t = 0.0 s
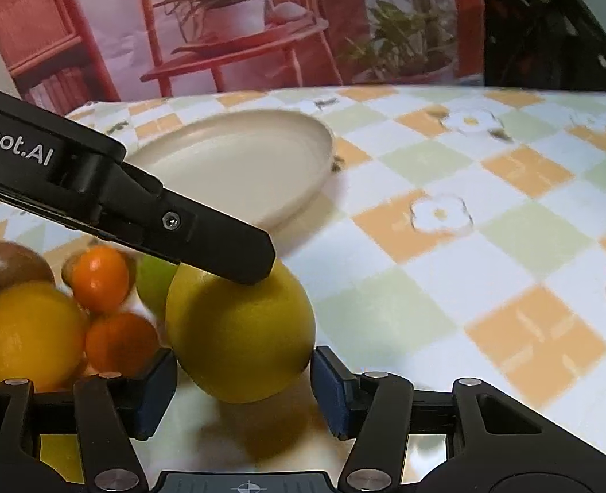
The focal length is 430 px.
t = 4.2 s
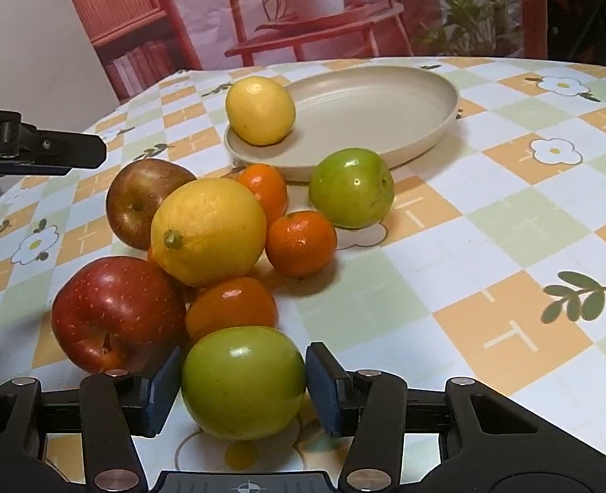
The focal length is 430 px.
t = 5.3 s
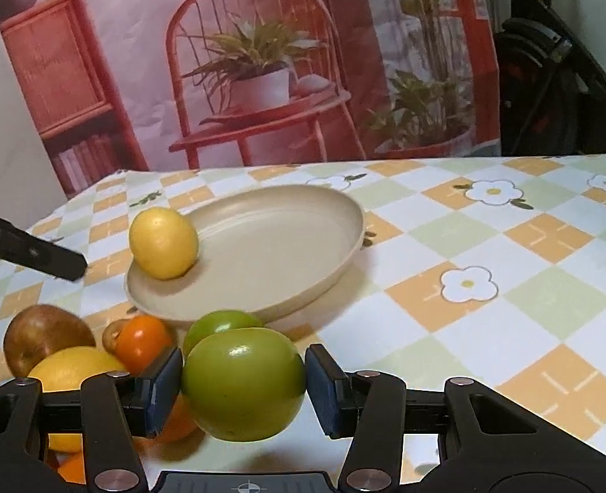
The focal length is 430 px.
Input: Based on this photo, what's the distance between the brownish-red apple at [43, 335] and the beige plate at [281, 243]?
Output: approximately 20.1 cm
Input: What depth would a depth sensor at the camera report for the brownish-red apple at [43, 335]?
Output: approximately 22.5 cm
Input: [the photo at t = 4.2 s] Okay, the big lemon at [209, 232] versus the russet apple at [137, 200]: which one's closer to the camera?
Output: the big lemon
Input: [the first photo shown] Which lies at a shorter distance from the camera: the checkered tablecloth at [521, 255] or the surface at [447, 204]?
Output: the checkered tablecloth at [521, 255]
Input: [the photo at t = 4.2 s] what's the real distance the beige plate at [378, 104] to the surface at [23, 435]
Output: approximately 37.0 cm
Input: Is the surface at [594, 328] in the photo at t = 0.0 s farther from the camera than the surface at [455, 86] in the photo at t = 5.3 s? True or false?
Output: false
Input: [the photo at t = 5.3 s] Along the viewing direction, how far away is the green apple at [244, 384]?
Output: approximately 12.2 cm
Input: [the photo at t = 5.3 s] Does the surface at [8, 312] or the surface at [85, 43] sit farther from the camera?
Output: the surface at [85, 43]
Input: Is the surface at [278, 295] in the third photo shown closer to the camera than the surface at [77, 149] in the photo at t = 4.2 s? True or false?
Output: false
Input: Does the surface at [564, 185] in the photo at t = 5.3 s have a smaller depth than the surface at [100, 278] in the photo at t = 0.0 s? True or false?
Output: false
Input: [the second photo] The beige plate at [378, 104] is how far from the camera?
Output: approximately 36.9 cm
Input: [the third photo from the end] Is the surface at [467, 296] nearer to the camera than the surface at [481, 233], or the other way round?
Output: the surface at [467, 296]
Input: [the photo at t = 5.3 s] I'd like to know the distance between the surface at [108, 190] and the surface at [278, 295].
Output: approximately 47.2 cm
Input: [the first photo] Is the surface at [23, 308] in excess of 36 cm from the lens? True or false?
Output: false
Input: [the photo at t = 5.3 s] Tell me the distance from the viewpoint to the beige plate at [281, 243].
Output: approximately 35.6 cm
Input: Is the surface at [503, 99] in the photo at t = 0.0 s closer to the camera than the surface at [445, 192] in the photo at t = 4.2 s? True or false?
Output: false
